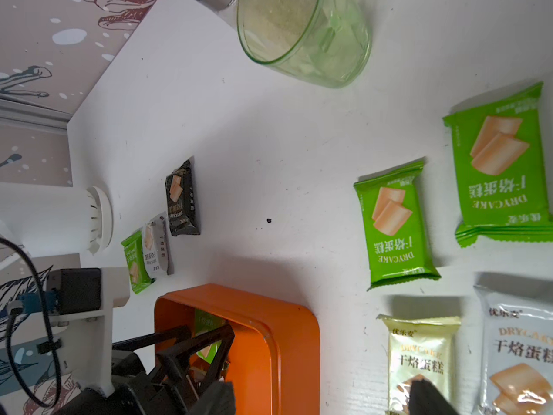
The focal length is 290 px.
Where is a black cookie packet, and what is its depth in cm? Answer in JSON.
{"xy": [179, 179], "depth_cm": 37.2}
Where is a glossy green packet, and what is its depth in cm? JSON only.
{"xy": [496, 132], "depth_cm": 17.1}
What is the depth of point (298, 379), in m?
0.24
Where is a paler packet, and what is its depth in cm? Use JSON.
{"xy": [527, 380], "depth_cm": 16.4}
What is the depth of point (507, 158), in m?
0.17
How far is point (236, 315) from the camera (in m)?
0.24
